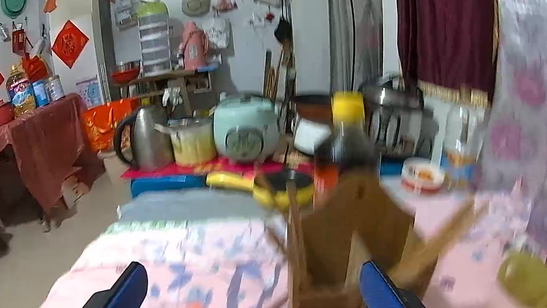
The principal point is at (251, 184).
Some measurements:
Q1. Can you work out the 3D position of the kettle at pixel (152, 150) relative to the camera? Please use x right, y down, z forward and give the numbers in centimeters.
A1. (-35.6, -13.6, 85.8)

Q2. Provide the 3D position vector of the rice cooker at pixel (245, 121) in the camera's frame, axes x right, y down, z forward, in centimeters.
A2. (-2.9, -20.5, 77.0)

